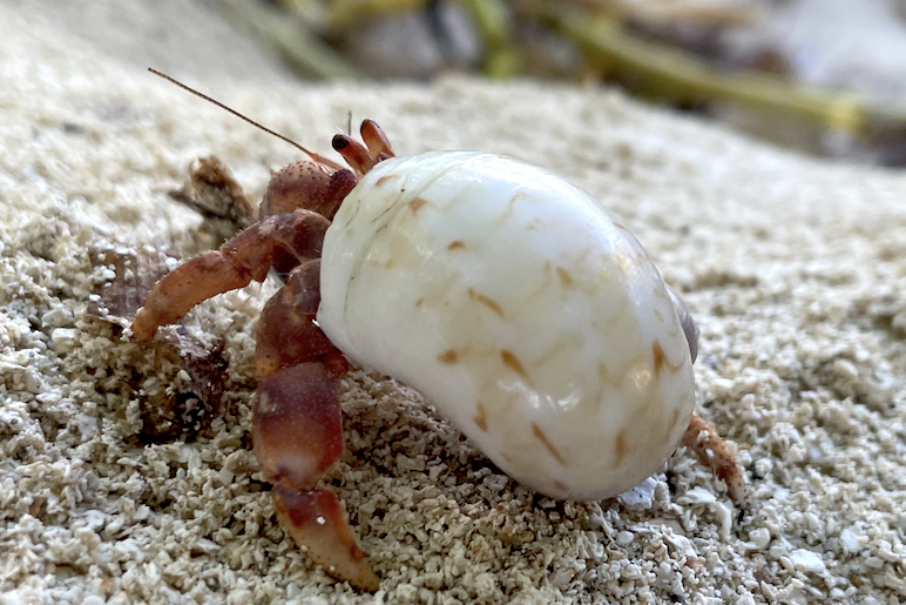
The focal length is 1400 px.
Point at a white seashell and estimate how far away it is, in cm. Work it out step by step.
Position in the image: (512, 317)
Edges: (353, 192), (677, 444)
Size in the image = √((677 − 353)² + (444 − 192)²) = 410 px
True size ≈ 2.1 cm
Depth = focal length × true size / size in the image = 1400 × 2.1 / 410 = 7.2 cm
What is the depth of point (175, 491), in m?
0.08
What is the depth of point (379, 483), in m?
0.08
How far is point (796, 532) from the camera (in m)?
0.08
